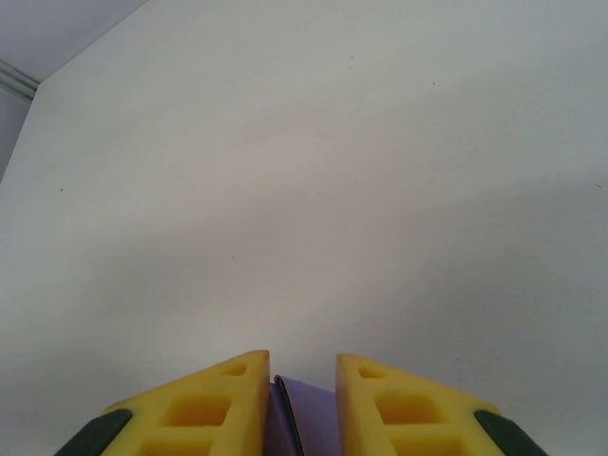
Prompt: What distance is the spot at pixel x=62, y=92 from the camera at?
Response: approx. 22.8 inches

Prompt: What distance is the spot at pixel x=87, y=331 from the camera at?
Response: approx. 12.3 inches

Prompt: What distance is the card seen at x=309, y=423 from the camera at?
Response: approx. 3.9 inches

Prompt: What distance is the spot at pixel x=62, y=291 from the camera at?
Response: approx. 14.2 inches

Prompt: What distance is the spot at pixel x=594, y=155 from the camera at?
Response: approx. 6.0 inches

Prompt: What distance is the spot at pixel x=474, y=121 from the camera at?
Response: approx. 7.4 inches

